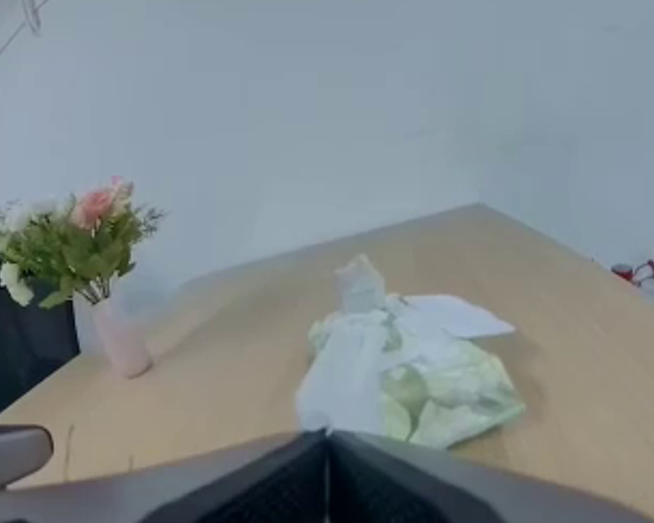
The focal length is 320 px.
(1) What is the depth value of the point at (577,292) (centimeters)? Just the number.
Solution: 28.7
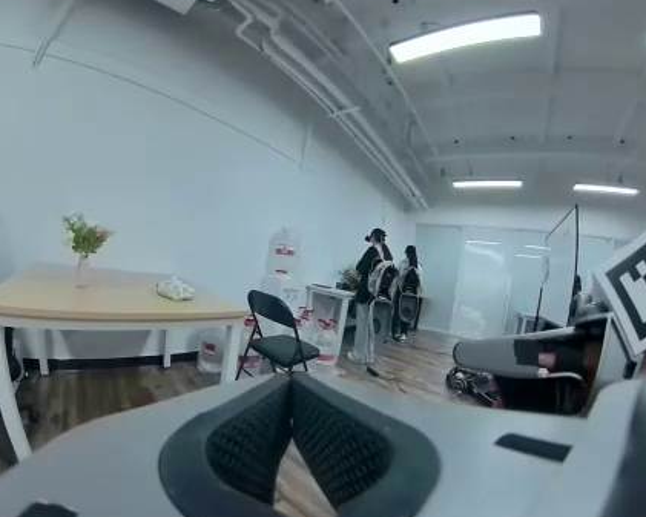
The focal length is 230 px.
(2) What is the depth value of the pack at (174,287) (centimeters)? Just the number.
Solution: 85.8
